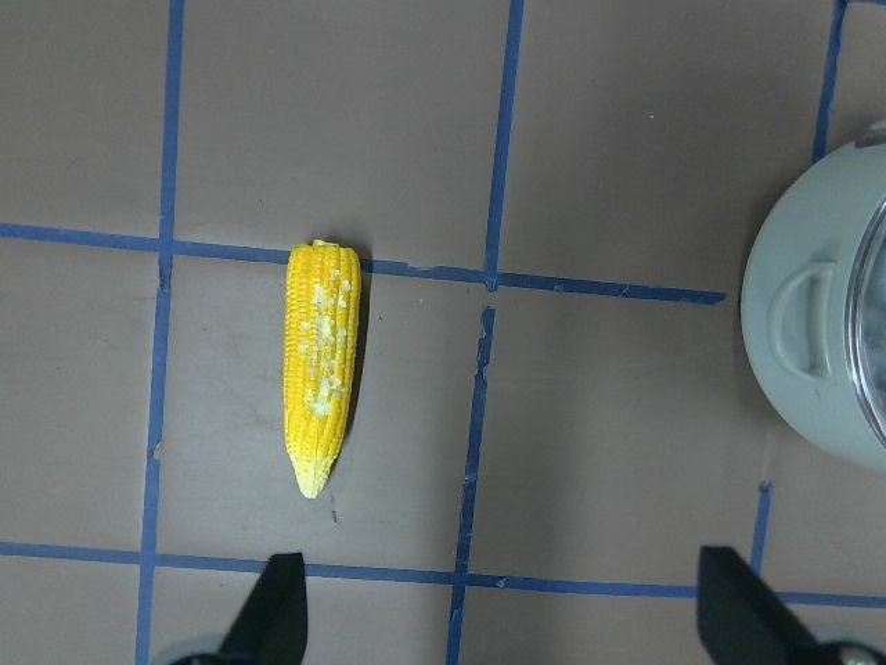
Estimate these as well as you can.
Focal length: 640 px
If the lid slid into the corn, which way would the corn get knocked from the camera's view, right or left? Left
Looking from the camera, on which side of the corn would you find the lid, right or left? Right
